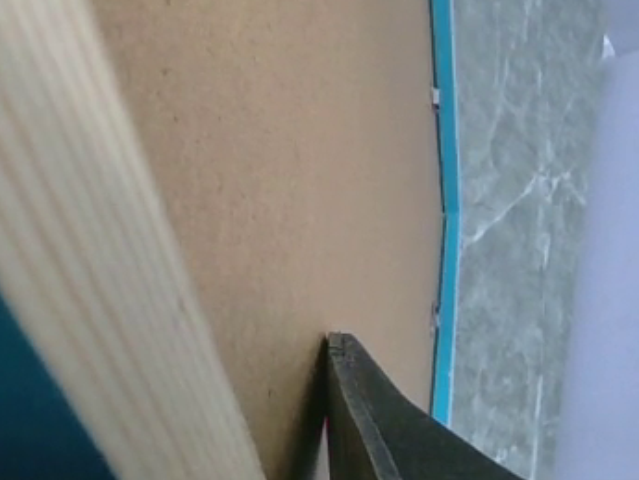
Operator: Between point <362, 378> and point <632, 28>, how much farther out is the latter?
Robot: Point <632, 28> is farther by 68.8cm.
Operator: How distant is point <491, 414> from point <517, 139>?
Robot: My estimate is 20.1cm.
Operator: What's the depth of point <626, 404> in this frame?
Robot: Looks like 62.8cm.
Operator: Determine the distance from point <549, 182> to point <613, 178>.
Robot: Best guess: 14.8cm.
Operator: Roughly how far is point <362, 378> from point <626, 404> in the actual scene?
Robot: That's roughly 57.3cm.
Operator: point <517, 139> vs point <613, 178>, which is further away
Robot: Farther: point <613, 178>
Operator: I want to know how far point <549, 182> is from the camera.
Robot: Approximately 63.3cm.
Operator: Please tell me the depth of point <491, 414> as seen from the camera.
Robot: 51.7cm, roughly.
